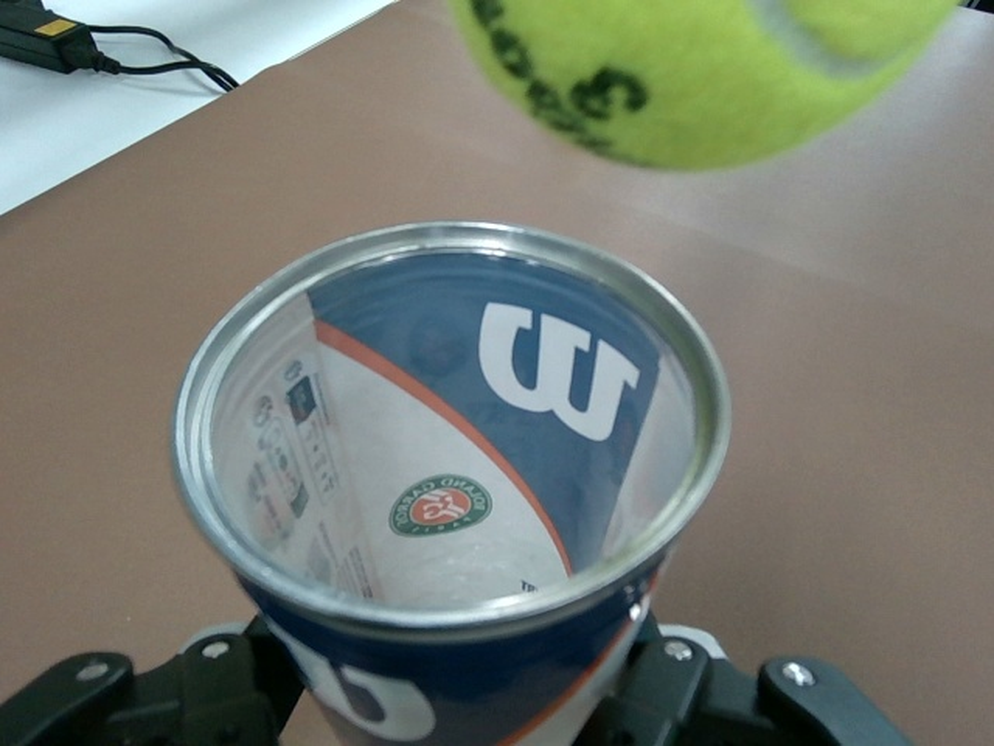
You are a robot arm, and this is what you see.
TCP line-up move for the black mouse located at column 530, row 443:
Not visible.
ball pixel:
column 701, row 70
